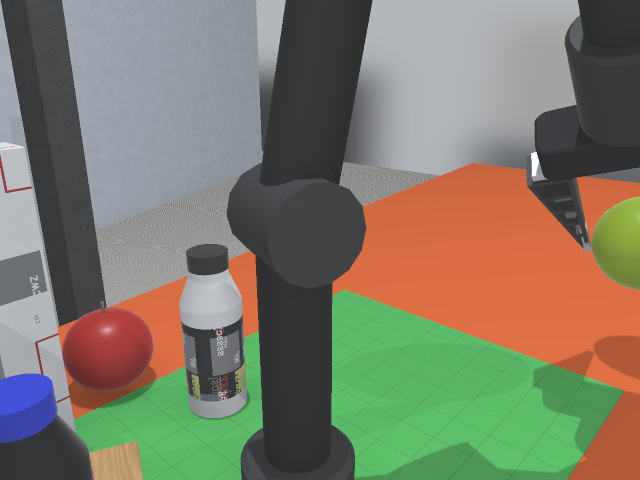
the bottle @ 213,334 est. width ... 0.044 metres
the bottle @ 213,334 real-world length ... 0.133 metres
